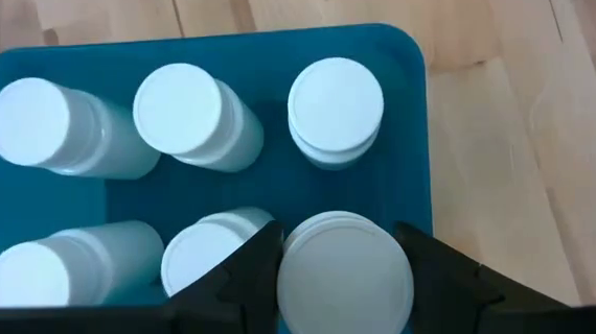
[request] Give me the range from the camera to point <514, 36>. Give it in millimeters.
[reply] 193 millimeters
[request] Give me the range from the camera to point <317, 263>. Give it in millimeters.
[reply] 83 millimeters
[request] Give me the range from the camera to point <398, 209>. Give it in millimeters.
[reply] 187 millimeters
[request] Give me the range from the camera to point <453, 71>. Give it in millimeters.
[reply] 195 millimeters
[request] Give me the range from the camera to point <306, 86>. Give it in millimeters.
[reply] 129 millimeters
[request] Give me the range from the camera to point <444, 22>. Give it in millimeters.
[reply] 198 millimeters
